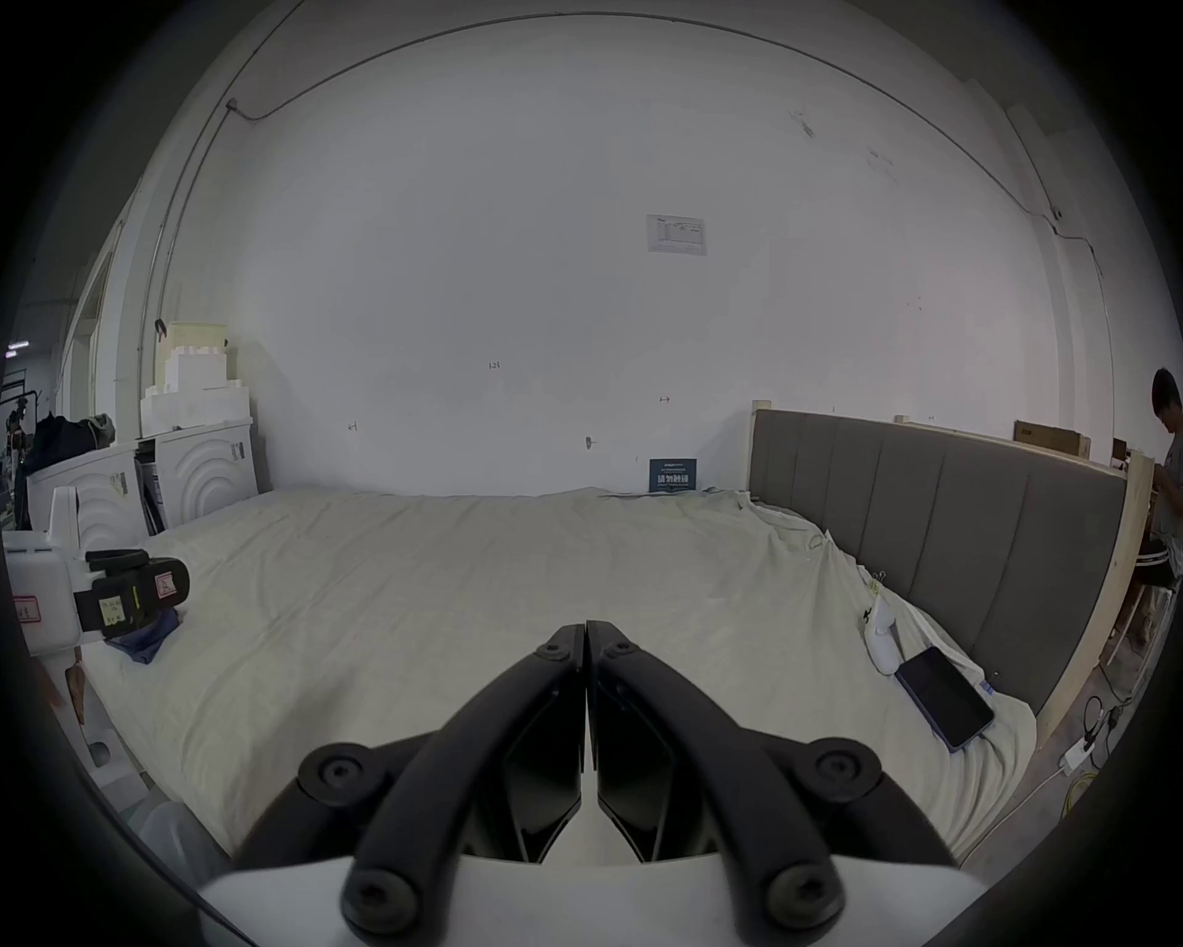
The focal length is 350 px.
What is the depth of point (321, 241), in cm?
103.7
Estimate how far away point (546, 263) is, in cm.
110.6
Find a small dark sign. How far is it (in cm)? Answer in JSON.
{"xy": [667, 475], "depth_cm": 126.6}
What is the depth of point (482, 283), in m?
1.119
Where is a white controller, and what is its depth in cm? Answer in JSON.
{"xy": [877, 632], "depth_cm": 35.0}
